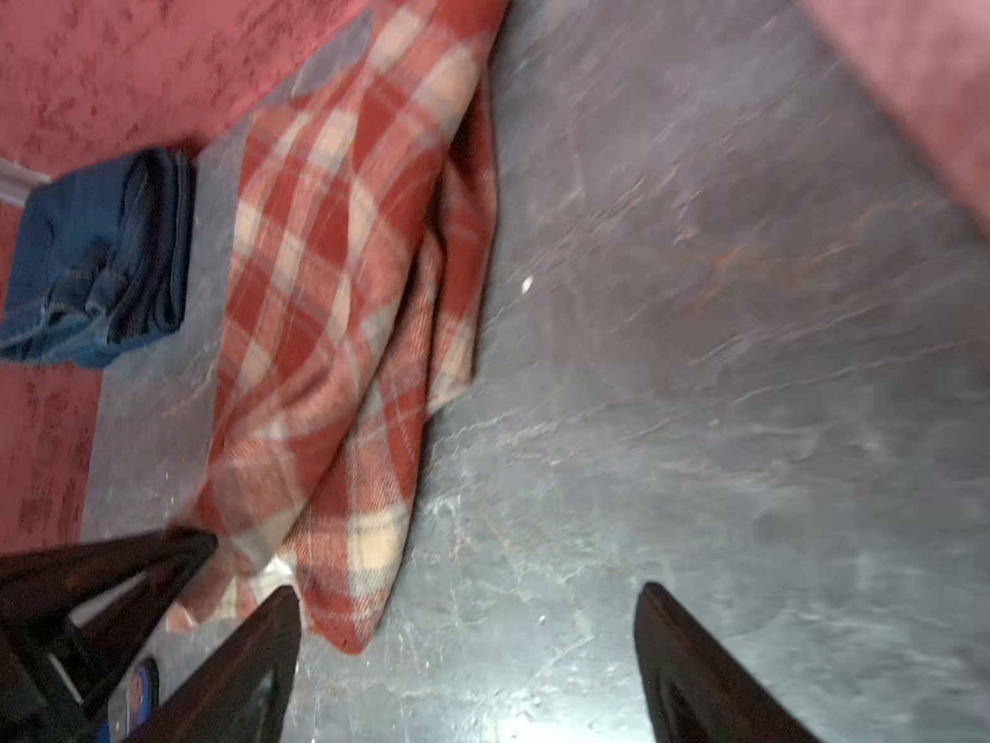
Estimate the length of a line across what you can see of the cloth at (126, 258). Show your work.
Real span ≈ 19.5 cm
Edge pixels: (15, 247), (188, 265)
Span in the image = √((188 − 15)² + (265 − 247)²) = 174 px
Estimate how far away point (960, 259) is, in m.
0.144
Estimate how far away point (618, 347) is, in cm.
20.5
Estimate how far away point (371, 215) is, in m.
0.236
